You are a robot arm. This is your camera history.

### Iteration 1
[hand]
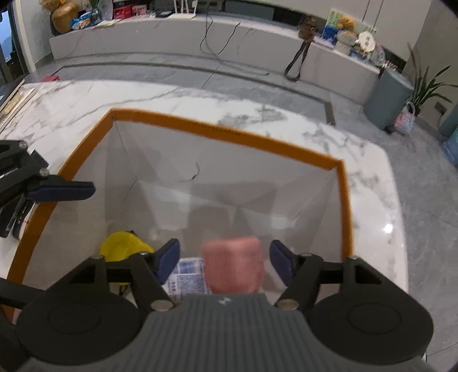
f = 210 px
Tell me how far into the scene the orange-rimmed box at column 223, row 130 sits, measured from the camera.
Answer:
162 millimeters
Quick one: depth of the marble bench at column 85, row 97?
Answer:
364 millimeters
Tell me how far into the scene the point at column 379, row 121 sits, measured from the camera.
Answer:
1108 millimeters

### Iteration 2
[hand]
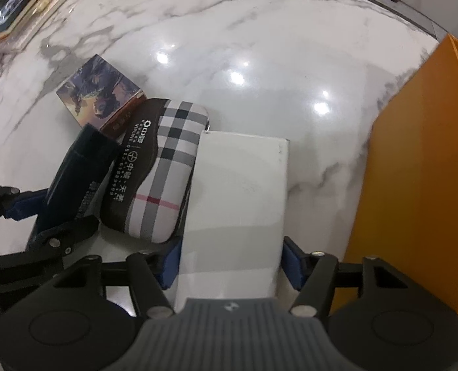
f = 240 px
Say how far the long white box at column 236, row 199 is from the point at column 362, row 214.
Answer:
92 millimeters
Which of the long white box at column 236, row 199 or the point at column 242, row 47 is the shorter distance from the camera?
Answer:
The long white box at column 236, row 199
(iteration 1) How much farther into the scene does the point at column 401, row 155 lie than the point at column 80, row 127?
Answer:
701 millimeters

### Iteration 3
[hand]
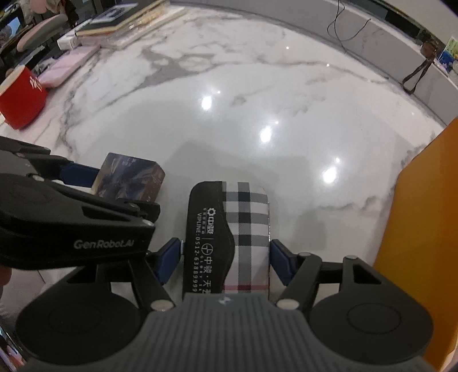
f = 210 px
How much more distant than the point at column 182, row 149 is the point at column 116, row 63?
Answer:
79 millimeters
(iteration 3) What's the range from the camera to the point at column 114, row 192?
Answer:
154 millimeters
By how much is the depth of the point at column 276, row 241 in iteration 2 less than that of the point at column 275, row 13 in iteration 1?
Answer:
1011 millimeters
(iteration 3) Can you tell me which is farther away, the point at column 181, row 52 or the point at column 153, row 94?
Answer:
The point at column 181, row 52
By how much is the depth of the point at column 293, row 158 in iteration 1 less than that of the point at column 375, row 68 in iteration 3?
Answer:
801 millimeters
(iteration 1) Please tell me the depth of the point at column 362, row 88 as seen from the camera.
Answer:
1153 millimeters
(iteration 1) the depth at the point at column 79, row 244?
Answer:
160 millimeters
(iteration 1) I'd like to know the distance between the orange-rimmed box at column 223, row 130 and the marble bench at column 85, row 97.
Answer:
397 millimeters
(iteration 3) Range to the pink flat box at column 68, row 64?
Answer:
278 millimeters
